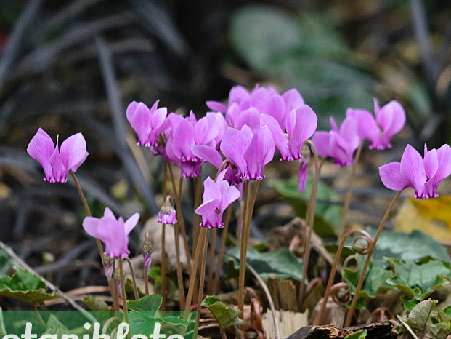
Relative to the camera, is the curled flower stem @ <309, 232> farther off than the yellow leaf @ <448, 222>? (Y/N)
N
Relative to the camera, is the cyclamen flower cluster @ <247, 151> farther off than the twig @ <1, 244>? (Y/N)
N
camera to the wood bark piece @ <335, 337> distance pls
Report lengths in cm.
32.8
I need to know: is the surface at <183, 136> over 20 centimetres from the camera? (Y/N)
Y
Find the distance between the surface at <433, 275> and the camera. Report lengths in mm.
364
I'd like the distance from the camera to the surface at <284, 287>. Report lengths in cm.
36.3
